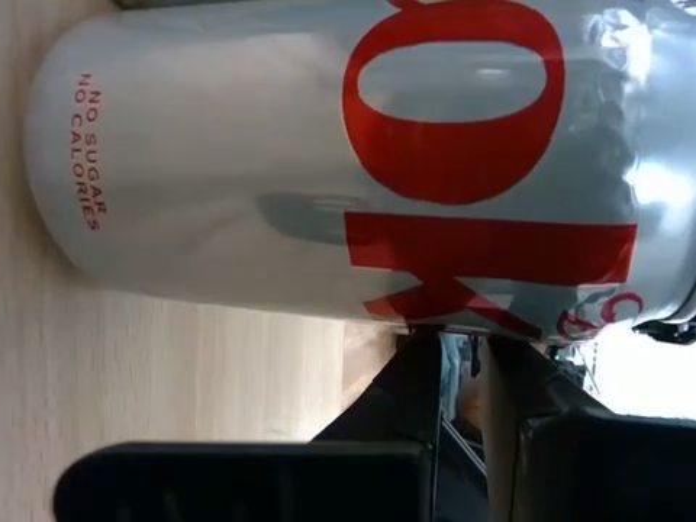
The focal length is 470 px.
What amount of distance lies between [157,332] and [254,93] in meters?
0.09

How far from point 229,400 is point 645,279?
5.66 inches

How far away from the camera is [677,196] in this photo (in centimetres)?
6.7

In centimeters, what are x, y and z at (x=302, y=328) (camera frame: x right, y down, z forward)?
(-2.1, 3.2, 22.6)

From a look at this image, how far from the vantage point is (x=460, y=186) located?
2.72 inches

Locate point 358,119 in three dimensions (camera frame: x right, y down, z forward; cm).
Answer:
(0.2, -2.1, 7.1)

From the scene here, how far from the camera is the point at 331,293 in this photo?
8.6 centimetres

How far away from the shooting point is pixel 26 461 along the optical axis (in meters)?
0.10

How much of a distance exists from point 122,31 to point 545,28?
0.07 meters

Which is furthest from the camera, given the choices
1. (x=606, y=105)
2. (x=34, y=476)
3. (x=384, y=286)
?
(x=34, y=476)

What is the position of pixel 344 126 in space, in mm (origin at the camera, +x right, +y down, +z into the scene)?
(0, -20, 72)

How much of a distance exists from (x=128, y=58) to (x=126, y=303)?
0.211 ft

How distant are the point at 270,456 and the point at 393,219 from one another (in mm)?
46

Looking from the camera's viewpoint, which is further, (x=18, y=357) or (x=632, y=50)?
(x=18, y=357)

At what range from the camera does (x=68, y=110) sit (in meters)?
0.09

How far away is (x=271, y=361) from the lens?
0.20m

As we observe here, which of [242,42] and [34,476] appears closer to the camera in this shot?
[242,42]

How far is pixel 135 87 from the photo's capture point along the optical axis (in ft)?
0.27

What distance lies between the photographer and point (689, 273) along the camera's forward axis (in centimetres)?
7.4

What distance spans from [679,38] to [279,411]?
7.55 inches

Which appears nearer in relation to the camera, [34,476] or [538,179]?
[538,179]

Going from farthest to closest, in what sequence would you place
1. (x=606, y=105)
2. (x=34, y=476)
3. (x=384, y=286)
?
(x=34, y=476)
(x=384, y=286)
(x=606, y=105)

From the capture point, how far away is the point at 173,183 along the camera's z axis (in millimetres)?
82
